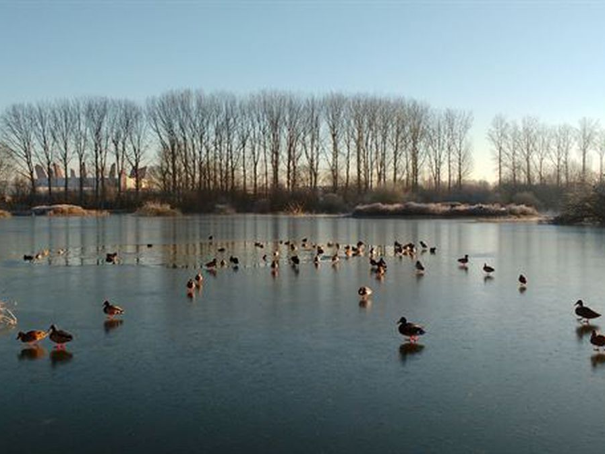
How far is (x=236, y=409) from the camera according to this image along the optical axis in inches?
226

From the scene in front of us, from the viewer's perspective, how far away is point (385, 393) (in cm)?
628

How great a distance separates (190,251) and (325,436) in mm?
17249

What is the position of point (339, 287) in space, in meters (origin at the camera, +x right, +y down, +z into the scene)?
(0.75, 1.24, 13.59)

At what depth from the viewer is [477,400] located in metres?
6.10

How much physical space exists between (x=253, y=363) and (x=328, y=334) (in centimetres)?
184

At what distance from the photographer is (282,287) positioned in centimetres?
1345

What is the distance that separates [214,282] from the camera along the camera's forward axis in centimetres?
1419

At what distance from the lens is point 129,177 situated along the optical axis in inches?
2980

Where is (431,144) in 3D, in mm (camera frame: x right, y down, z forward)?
(14977, -9548, 77661)

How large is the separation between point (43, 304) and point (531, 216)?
147 feet

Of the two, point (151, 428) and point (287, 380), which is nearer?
point (151, 428)

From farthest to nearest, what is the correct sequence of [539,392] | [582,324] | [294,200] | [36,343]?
[294,200]
[582,324]
[36,343]
[539,392]

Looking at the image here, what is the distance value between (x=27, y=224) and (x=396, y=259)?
29.4 m

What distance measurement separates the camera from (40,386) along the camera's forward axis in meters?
6.36

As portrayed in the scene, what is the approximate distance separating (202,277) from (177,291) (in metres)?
2.26

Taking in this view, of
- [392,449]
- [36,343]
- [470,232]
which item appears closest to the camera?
[392,449]

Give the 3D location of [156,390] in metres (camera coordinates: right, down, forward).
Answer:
(-1.39, 1.56, 6.22)

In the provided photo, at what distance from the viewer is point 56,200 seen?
6875 centimetres

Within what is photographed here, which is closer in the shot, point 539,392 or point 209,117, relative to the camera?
point 539,392

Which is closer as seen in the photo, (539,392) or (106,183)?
(539,392)

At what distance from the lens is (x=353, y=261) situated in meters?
19.3

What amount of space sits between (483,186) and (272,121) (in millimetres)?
25117
